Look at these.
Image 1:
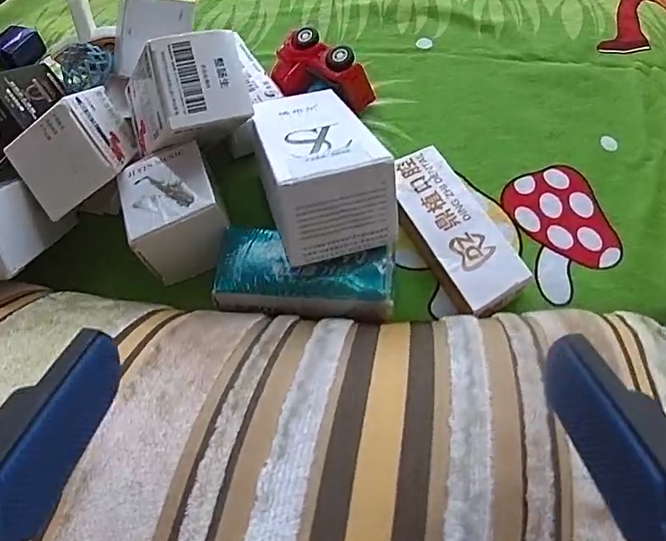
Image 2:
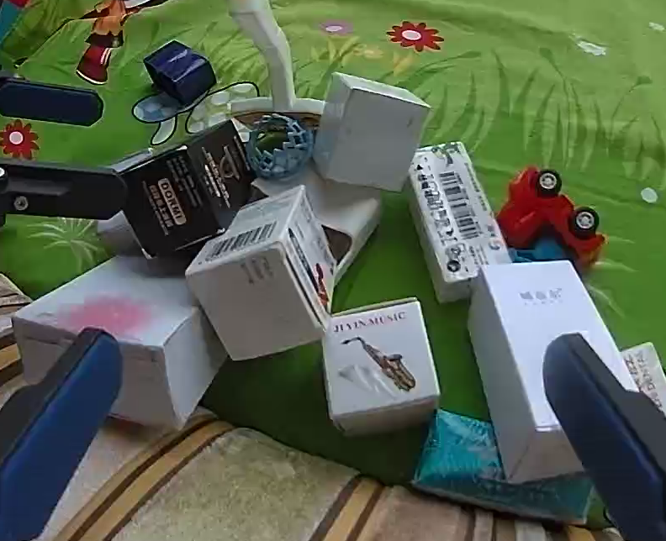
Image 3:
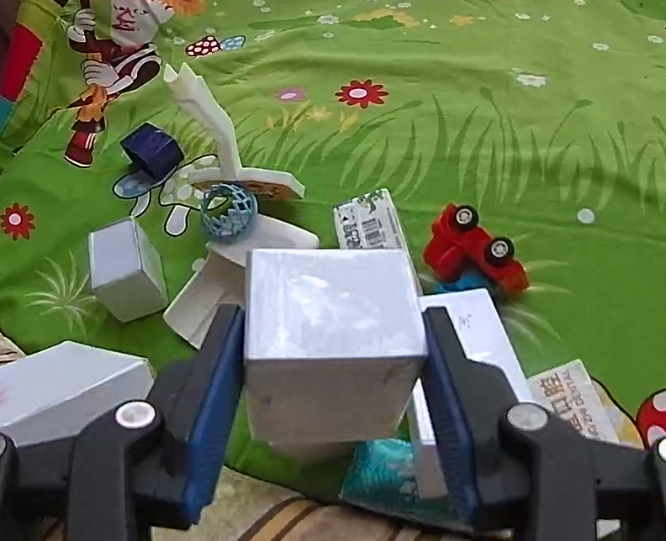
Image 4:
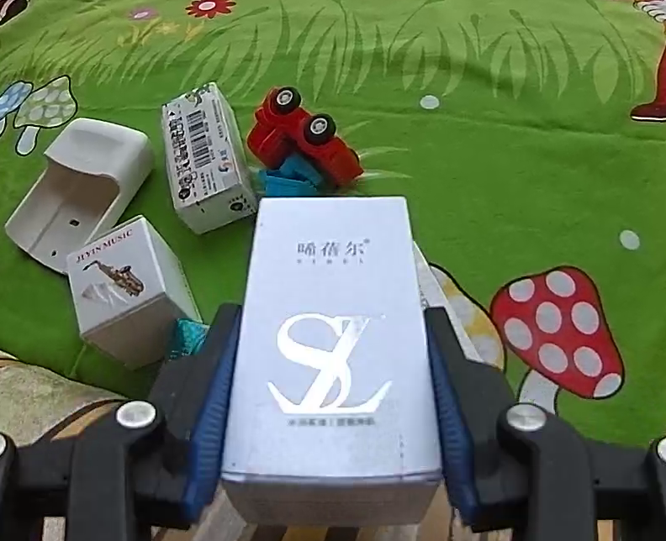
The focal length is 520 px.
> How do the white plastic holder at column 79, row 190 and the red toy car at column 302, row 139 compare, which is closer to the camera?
red toy car
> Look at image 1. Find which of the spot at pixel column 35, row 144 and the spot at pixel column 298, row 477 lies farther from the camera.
spot at pixel column 35, row 144
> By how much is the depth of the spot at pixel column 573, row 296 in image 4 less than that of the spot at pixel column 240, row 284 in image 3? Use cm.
8.7
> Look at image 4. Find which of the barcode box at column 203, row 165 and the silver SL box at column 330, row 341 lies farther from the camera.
barcode box
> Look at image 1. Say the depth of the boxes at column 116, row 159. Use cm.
20.7
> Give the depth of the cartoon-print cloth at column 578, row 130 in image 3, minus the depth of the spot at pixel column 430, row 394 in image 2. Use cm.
11.4
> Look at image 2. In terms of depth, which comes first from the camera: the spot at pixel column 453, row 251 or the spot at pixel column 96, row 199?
spot at pixel column 96, row 199
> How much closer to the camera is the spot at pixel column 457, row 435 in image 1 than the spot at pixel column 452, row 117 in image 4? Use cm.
12.4
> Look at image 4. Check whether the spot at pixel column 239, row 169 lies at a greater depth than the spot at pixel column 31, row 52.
Nope
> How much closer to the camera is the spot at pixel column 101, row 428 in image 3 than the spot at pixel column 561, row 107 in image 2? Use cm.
20.2
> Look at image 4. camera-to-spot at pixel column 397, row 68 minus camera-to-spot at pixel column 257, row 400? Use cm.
17.1
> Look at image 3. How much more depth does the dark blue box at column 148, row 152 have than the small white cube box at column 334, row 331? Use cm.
24.0
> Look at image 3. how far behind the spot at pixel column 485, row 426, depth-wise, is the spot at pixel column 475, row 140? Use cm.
23.2
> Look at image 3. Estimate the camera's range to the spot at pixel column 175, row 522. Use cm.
7.3
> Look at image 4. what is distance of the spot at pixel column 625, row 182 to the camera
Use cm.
21.9
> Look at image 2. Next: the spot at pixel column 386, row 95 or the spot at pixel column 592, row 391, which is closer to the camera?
spot at pixel column 592, row 391
